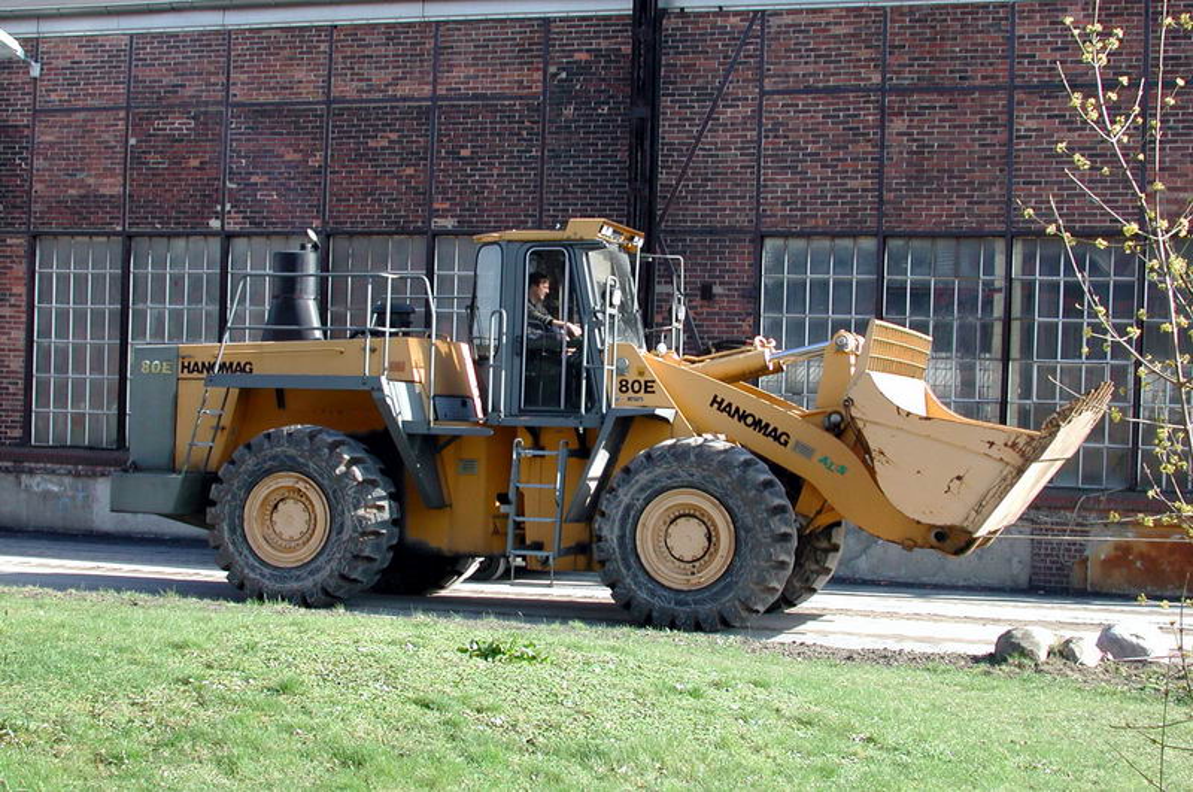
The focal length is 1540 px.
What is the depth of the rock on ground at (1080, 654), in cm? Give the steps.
Endpoints: (1057, 647), (1103, 655)
Physical span ≈ 33.7 cm
Apparent span = √((1103 - 1057)² + (655 - 647)²) = 47 px
Distance = focal length · physical span / apparent span = 1540 · 33.7 / 47 = 1104.2 cm
